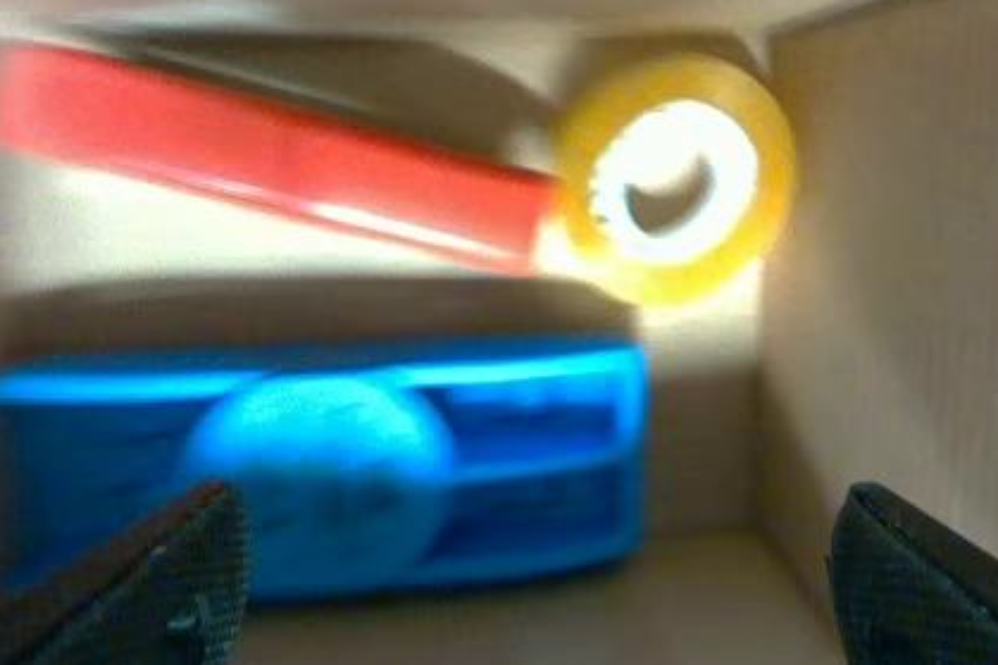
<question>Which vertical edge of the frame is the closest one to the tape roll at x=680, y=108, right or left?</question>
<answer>right</answer>
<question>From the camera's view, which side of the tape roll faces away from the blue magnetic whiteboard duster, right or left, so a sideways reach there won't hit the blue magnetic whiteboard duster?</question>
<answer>right</answer>
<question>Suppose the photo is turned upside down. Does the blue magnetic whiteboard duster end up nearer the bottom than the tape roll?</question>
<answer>no</answer>
